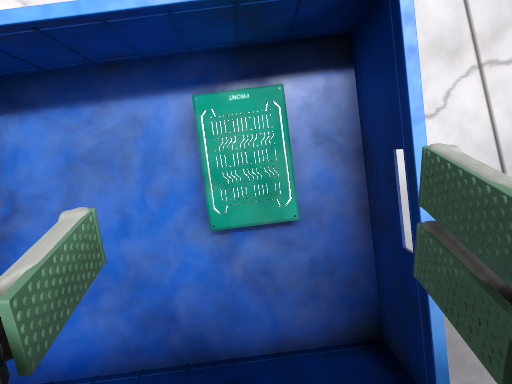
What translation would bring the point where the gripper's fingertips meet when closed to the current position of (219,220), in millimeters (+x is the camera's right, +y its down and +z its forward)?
(-46, 17, 351)

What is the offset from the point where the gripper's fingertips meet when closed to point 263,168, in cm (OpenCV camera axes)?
(0.7, -4.6, 34.7)

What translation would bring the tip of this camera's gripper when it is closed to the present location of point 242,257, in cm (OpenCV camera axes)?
(-1.9, 6.7, 38.1)

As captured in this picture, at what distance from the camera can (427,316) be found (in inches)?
15.62

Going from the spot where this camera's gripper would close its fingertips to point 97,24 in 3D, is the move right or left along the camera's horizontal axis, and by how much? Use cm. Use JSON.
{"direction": "left", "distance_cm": 14.6}

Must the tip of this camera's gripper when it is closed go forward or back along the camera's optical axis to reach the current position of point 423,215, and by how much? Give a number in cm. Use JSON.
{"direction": "forward", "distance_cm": 20.7}

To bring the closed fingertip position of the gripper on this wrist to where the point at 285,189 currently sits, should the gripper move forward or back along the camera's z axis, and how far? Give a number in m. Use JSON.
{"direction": "forward", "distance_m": 0.349}

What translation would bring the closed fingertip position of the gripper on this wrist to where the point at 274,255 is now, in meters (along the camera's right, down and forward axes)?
(0.022, 0.064, 0.381)

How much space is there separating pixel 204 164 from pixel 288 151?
102mm

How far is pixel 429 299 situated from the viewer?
38.9 cm

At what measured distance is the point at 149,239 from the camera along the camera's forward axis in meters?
0.552

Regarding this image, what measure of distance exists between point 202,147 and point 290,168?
0.357 feet

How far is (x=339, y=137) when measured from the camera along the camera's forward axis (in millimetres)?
545

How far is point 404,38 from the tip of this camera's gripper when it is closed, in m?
0.276

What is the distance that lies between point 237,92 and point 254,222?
158 millimetres

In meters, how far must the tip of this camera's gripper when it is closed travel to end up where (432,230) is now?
0.071

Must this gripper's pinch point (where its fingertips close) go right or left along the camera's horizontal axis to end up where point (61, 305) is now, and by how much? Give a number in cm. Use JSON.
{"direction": "left", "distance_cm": 6.7}

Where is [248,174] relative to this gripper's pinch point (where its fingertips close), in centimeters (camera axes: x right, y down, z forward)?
(-1.1, -3.9, 34.7)

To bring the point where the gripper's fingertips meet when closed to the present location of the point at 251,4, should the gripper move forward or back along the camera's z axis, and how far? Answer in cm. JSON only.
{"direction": "forward", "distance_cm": 21.7}

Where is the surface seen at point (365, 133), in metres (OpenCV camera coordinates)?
(0.133, -0.071, 0.525)
